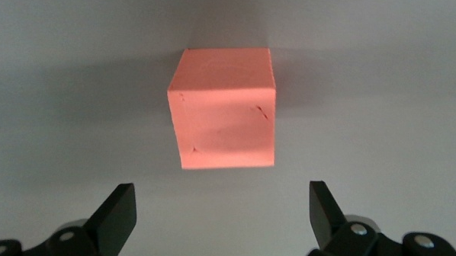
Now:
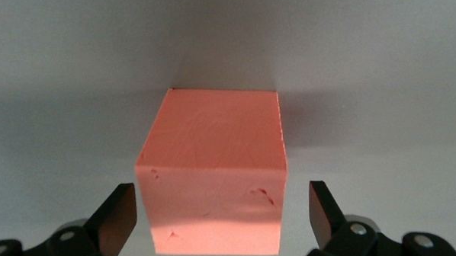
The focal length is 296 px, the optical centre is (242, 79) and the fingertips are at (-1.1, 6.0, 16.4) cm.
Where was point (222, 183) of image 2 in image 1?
[229, 102]
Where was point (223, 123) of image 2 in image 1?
[228, 67]
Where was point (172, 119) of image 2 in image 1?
[191, 65]
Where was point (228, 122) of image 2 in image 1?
[232, 66]
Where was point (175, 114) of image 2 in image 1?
[192, 63]
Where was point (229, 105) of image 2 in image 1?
[232, 57]
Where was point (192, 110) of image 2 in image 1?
[205, 60]
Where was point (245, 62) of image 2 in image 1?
[243, 25]
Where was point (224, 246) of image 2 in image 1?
[233, 157]
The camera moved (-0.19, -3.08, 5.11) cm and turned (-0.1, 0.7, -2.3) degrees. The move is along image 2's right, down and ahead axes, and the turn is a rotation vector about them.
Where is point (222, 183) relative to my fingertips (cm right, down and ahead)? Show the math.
In image 1: (229, 102)
Lens distortion: small
Without the rotation = (229, 102) rotated by (0.1, -0.7, 2.3) degrees = (224, 101)
Shift in y = 101 - 183 = -82 px
Pixels from centre = 101 - 79 = 22 px
Depth = (focal length * move down - pixels from centre * move ahead) / shift = (296 * (-3.08) - 22 * 5.11) / (-82) = (-911.68 - 112.42) / (-82) = -1024.1 / (-82) = 12.5 cm
Right of the camera = (x - centre x) * depth / focal length = (222 - 242) * 12.5 / 296 = -0.8 cm
Down from the camera = (y - centre y) * depth / focal length = (183 - 79) * 12.5 / 296 = 4.4 cm
From the fingertips = (right, down, depth) - fingertips = (-0.8, 4.4, 12.5) - (-1.1, 6.0, 16.4) = (0.3, -1.6, -3.9) cm
Between the fingers? no
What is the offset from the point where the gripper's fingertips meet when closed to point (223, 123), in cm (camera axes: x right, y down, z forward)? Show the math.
In image 1: (228, 67)
Lens distortion: small
Without the rotation = (228, 67) rotated by (0.1, -0.7, 2.3) degrees = (225, 66)
Shift in y = 66 - 123 = -57 px
Pixels from centre = 66 - 79 = -13 px
Depth = (focal length * move down - pixels from centre * move ahead) / shift = (296 * (-3.08) - (-13) * 5.11) / (-57) = (-911.68 - (-66.43)) / (-57) = -845.25 / (-57) = 14.8 cm
Right of the camera = (x - centre x) * depth / focal length = (223 - 242) * 14.8 / 296 = -0.9 cm
Down from the camera = (y - centre y) * depth / focal length = (123 - 79) * 14.8 / 296 = 2.2 cm
From the fingertips = (right, down, depth) - fingertips = (-0.9, 2.2, 14.8) - (-1.1, 6.0, 16.4) = (0.2, -3.8, -1.6) cm
Between the fingers? no
